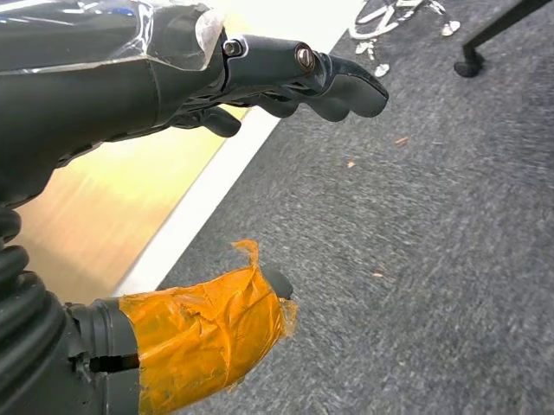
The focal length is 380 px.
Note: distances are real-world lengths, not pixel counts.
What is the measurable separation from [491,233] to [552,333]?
0.126m

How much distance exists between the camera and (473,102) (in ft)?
1.794

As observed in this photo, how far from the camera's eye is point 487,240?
0.447 meters

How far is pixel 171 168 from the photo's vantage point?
31.97 inches

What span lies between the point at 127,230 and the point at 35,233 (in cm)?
18.2

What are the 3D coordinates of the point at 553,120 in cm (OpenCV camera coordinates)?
(33.8, -10.6, 45.2)

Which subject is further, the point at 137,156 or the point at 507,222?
the point at 137,156

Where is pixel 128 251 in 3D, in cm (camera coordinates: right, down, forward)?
(-34.1, 10.1, 86.3)

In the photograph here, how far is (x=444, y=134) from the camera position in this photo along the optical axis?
55.8 cm

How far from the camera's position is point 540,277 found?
39.3 cm

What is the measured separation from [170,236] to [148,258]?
74mm

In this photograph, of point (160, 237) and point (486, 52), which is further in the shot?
point (160, 237)

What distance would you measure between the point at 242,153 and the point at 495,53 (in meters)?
0.509

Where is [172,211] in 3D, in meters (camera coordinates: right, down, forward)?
(-0.237, 0.009, 0.856)

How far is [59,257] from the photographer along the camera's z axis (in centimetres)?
81.9

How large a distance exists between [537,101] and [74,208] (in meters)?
0.831

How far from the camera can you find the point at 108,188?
788mm

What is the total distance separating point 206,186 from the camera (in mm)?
848

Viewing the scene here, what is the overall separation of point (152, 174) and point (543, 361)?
2.374 feet

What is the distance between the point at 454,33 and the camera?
0.629 m
